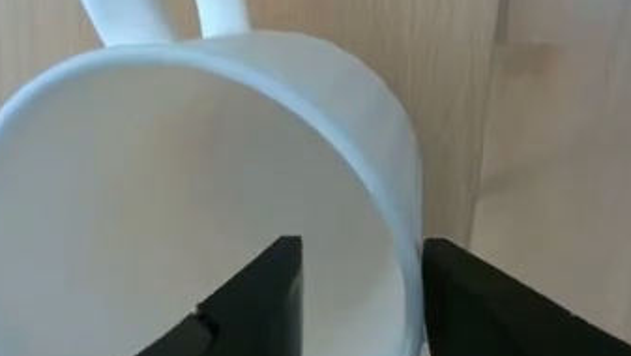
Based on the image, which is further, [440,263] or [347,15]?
[347,15]

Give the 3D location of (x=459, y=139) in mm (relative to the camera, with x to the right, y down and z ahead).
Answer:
(48, -13, 202)

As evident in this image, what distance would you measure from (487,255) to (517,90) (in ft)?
0.330

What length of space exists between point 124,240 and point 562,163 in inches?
10.84

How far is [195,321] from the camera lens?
7.4 centimetres

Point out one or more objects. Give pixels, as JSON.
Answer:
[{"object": "mug", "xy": [154, 190]}]

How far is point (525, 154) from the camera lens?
34.9 cm

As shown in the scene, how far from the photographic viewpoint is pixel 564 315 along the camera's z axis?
0.075 m

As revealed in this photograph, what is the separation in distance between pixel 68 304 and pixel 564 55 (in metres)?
0.290

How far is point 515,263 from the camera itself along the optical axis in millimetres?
367

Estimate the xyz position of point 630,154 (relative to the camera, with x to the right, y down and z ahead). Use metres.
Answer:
(0.175, -0.013, 0.337)

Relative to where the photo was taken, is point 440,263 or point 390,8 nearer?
point 440,263

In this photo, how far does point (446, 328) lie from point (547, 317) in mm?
20

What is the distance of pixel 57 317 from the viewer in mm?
130

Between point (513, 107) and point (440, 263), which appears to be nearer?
point (440, 263)

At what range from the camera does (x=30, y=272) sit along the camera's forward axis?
126mm

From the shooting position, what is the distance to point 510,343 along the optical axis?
7.1 centimetres

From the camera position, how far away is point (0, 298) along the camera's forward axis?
12.1cm
